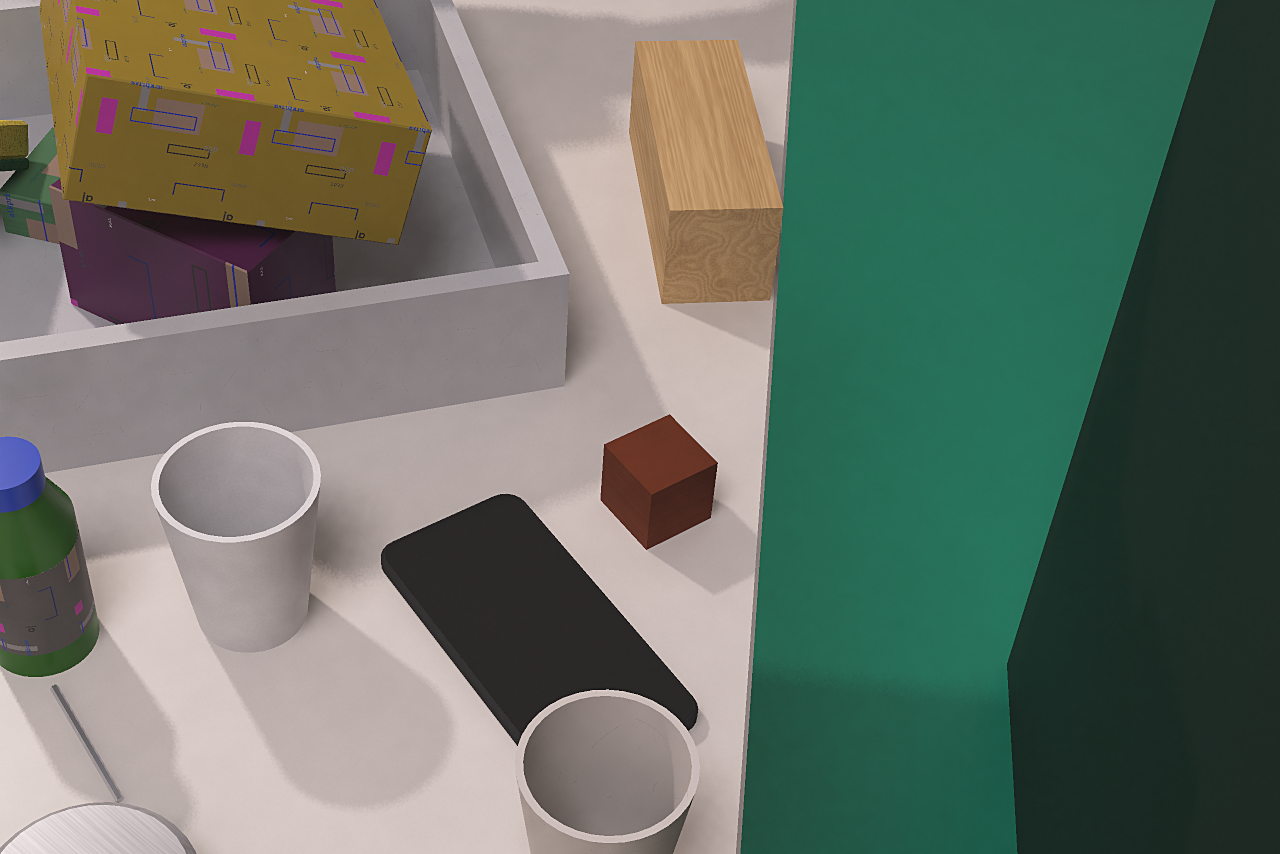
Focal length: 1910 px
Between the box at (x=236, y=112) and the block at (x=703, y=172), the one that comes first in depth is the box.
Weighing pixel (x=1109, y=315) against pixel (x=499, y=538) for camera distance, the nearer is pixel (x=499, y=538).
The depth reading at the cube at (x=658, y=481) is 87.7 centimeters.
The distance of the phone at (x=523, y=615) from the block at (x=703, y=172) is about 27.9 centimeters.
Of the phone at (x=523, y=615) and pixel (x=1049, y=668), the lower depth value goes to the phone at (x=523, y=615).
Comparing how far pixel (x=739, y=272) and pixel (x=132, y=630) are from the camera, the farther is pixel (x=739, y=272).
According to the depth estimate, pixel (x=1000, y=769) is 166.5 centimeters from the camera.
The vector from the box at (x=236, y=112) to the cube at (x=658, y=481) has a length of 25.4 centimeters.
